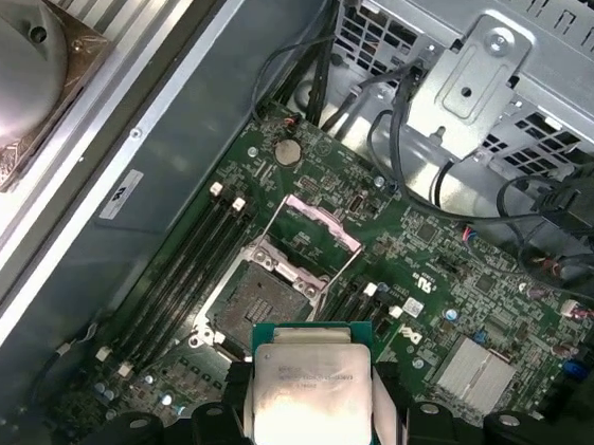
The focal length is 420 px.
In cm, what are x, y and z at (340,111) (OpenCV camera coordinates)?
(3.5, -9.1, 34.4)

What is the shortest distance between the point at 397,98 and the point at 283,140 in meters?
0.10

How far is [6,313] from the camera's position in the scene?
17.4cm

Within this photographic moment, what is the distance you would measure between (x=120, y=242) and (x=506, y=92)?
0.809 ft

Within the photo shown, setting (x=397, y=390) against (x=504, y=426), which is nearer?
(x=504, y=426)

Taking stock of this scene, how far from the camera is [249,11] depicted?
20.2 centimetres

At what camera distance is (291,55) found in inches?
12.80

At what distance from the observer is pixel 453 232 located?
0.32 m

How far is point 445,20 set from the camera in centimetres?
25.1

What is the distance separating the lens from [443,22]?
25.1 cm

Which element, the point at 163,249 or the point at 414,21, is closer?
the point at 414,21

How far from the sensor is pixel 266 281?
1.042 ft

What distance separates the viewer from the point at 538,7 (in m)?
0.25

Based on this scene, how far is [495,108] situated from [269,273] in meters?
0.19

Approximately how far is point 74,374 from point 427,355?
0.880 feet

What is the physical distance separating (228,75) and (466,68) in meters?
0.14

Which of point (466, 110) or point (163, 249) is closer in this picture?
point (466, 110)

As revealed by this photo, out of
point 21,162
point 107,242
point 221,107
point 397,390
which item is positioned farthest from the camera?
point 21,162

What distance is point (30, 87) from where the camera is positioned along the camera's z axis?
31.6cm

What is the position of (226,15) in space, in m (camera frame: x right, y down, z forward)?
(-0.031, -0.091, 0.181)

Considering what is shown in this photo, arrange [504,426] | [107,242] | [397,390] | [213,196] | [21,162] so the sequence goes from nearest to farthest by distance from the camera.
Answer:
[504,426], [397,390], [107,242], [213,196], [21,162]

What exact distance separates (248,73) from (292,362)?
192mm

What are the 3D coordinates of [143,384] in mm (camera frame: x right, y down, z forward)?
(-117, 123, 316)
